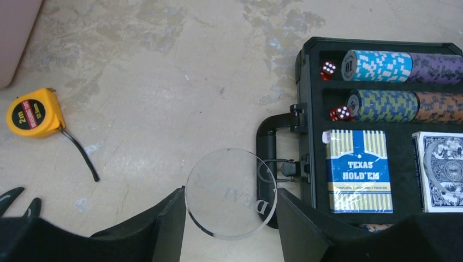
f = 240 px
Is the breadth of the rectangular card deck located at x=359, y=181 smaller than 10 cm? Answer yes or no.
Yes

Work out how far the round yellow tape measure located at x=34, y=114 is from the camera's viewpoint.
29.5 cm

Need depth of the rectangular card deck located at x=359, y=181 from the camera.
25.7 cm

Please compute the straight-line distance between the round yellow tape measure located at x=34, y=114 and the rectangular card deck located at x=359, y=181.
39.8 cm

